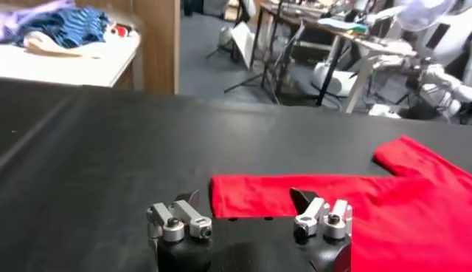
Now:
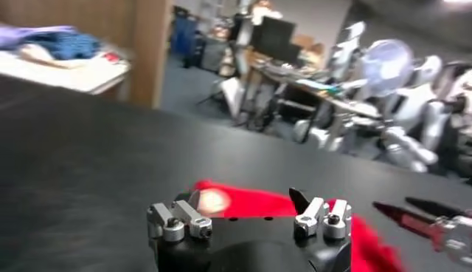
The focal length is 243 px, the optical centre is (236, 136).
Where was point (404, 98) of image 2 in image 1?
[445, 28]
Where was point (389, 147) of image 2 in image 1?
[425, 87]
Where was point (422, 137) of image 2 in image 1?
[467, 71]
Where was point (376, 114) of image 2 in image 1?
[411, 51]
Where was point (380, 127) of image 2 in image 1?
[415, 67]
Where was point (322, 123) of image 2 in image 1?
[343, 63]
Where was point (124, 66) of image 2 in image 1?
[135, 39]
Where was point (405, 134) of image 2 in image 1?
[445, 72]
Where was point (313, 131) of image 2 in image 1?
[333, 74]
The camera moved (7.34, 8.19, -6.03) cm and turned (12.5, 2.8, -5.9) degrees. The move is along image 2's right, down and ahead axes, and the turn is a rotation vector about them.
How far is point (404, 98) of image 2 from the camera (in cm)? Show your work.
In image 1: (445, 28)
Lens distortion: small
With the camera's turn undone = (445, 28) rotated by (-12.5, -2.8, 5.9) degrees = (420, 108)
Shift in x = 420 - 404 = 16 px
Pixels from centre = 420 - 236 = 184 px
Depth = (focal length · move right - pixels from centre · move ahead) / shift = (243 · 7.34 - 184 · (-6.03)) / 16 = (1783.62 - (-1109.52)) / 16 = 2893.14 / 16 = 180.8 cm
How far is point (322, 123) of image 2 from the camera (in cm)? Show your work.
In image 1: (343, 63)
Lens distortion: small
With the camera's turn undone = (343, 63) rotated by (-12.5, -2.8, 5.9) degrees = (330, 129)
Shift in x = 330 - 322 = 8 px, too small to triangulate
Depth by eye ≈ 314.3 cm
